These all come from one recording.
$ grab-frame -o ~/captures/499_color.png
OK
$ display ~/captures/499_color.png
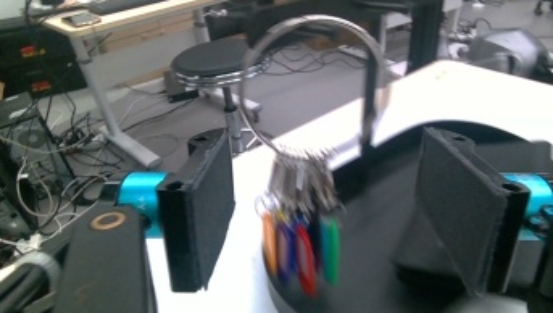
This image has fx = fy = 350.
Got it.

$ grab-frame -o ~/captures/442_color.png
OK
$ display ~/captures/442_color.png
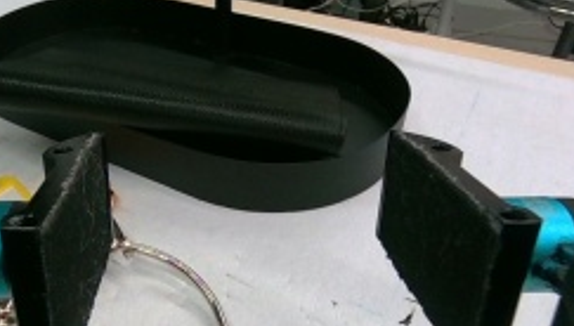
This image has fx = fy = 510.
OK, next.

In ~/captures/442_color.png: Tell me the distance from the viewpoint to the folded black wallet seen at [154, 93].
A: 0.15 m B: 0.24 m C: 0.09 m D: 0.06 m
B
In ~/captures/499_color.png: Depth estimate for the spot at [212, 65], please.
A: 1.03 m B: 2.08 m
A
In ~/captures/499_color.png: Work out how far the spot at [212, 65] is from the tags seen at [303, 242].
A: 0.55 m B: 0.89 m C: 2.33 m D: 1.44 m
B
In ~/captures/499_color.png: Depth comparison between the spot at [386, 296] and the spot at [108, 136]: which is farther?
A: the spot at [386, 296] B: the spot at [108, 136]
B
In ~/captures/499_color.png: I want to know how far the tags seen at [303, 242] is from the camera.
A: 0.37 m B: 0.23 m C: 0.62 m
B
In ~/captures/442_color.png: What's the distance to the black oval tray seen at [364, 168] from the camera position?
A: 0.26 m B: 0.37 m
A
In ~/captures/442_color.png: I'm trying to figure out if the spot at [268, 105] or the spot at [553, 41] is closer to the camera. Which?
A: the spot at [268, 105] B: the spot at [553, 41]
A
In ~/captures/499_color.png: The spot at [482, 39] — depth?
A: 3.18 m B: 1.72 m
B
